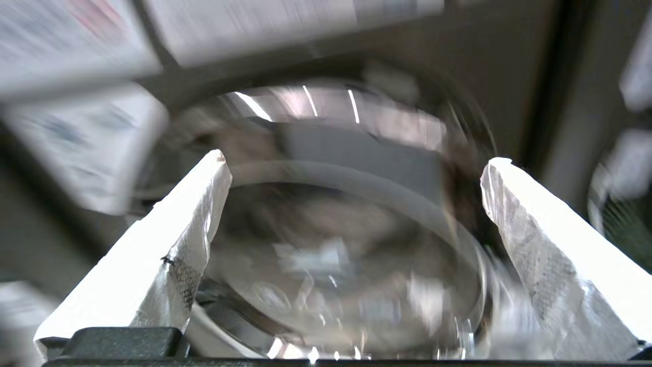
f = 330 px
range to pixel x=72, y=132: 32.7 cm.
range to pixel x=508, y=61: 40.2 cm.
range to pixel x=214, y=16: 28.7 cm.
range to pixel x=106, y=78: 30.2 cm.
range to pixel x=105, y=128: 33.6 cm.
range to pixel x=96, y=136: 33.8 cm.
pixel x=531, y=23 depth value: 38.0 cm.
